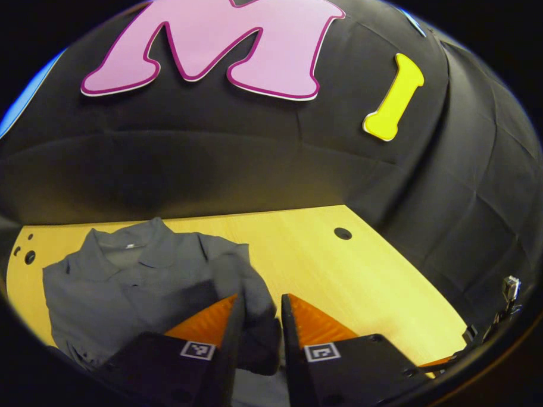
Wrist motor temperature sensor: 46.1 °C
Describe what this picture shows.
A gripper with orange-backed fingers reaches toward a dark grey collared shirt on a pale wooden table, with colourful letters on a black cloth backdrop behind it.

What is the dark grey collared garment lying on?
On the wooden table

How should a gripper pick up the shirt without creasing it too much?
Grip it gently by the shoulders and lift slowly so the fabric hangs freely.

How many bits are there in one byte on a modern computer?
Eight bits

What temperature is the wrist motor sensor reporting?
The wrist motor sensor reports 46.1 °C.

How far is the pale wooden table at pixel (361, 279) from where the picture was taken (metres)? Roughly is fine. Tell me briefly.
Roughly 0.34 metres.

Estimate depth: the point at (236, 338). (Unit: metres) Roughly is fine. Tell me briefly.
I'd say 0.07 metres.

